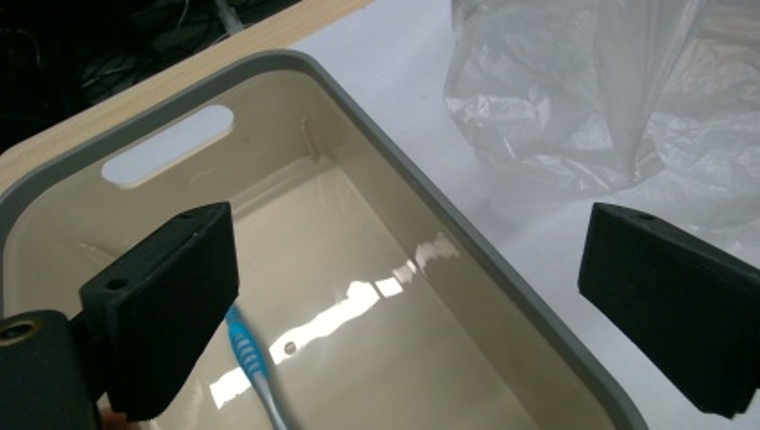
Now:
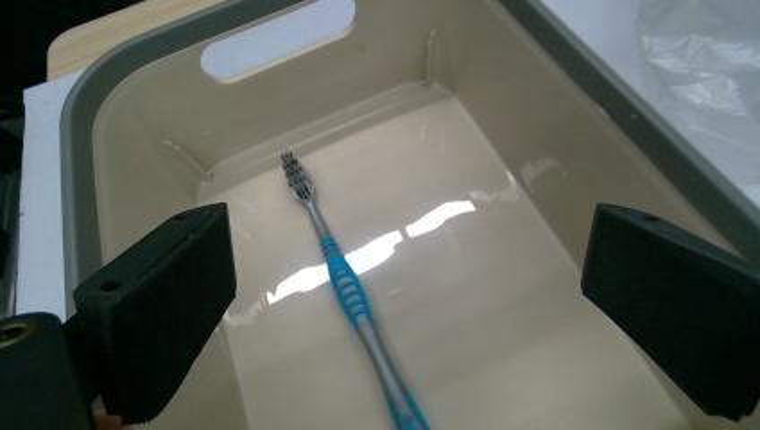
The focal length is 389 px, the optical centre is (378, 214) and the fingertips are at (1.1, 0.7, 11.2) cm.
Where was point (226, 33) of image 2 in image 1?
[120, 150]
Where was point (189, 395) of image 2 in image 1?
out of view
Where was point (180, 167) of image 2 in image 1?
[98, 264]
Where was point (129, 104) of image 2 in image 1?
[41, 220]
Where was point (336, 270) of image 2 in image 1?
[236, 335]
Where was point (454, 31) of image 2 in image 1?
[317, 117]
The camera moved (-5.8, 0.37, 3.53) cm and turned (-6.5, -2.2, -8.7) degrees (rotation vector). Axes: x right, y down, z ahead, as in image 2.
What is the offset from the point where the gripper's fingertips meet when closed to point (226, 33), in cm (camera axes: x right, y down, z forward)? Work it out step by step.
In image 1: (120, 150)
Lens distortion: small
Without the rotation = (120, 150) rotated by (6.5, 2.2, 8.7) degrees = (149, 68)
Disparity in x = 149 - 226 = -77 px
Pixels from centre = 149 - 378 = -229 px
Depth = (focal length * move right - pixels from centre * move ahead) / disparity = (389 * (-5.8) - (-229) * 3.53) / (-77) = (-2256.2 - (-808.37)) / (-77) = -1447.83 / (-77) = 18.8 cm
Right of the camera = (x - centre x) * depth / focal length = (226 - 378) * 18.8 / 389 = -7.3 cm
Down from the camera = (y - centre y) * depth / focal length = (33 - 214) * 18.8 / 389 = -8.7 cm
Offset = (right, down, depth) - fingertips = (-7.3, -8.7, 18.8) - (1.1, 0.7, 11.2) = (-8.4, -9.4, 7.6) cm
Between the fingers? no
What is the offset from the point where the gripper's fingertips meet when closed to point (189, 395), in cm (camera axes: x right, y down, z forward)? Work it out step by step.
In image 1: out of view, so can't triangulate
Depth: about 16.2 cm
Right of the camera = (x - centre x) * depth / focal length = (189 - 378) * 16.2 / 389 = -7.9 cm
Down from the camera = (y - centre y) * depth / focal length = (395 - 214) * 16.2 / 389 = 7.5 cm
Offset = (right, down, depth) - fingertips = (-7.9, 7.5, 16.2) - (1.1, 0.7, 11.2) = (-9.0, 6.8, 5.0) cm
Between the fingers? no
